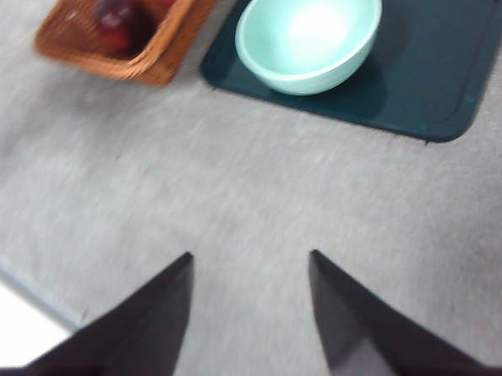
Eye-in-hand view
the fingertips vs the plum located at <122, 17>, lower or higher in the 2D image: lower
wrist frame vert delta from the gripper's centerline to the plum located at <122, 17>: 7.9 cm up
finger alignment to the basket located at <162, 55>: 8.9 cm left and 4.2 cm up
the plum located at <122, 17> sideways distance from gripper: 13.8 cm left
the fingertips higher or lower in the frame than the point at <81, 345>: higher
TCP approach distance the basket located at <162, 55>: 30.3 cm
